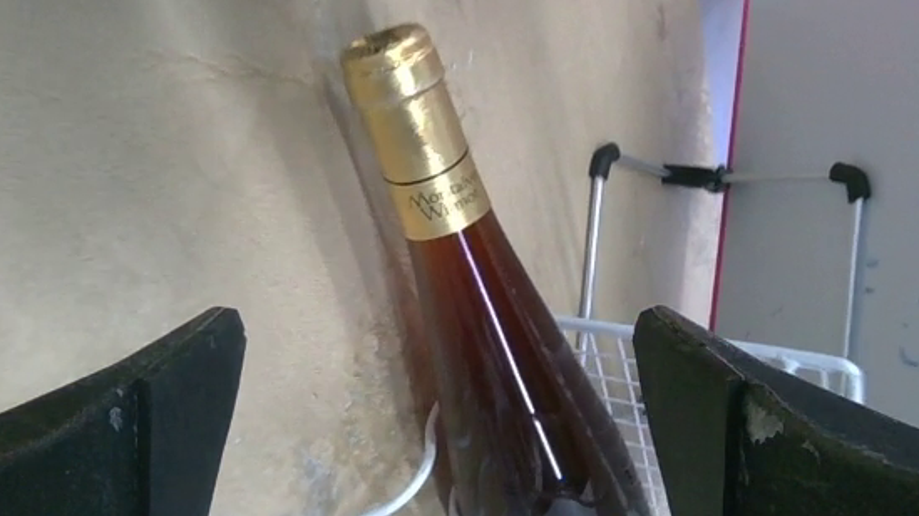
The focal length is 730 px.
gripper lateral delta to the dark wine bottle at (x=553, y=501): right 0.041 meters
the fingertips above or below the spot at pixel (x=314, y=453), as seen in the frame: above
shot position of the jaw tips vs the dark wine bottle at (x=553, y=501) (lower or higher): higher
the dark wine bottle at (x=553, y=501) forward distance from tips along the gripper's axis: 0.010 meters
